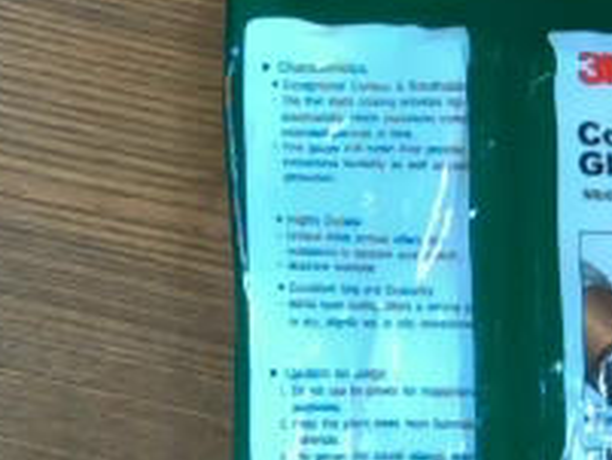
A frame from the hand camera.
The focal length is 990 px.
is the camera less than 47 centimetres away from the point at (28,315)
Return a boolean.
True
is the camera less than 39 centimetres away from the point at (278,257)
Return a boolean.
True
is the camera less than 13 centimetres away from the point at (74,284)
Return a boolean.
False
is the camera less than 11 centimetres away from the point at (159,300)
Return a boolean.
False
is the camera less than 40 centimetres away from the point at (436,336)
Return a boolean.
True
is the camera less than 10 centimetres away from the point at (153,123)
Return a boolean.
False
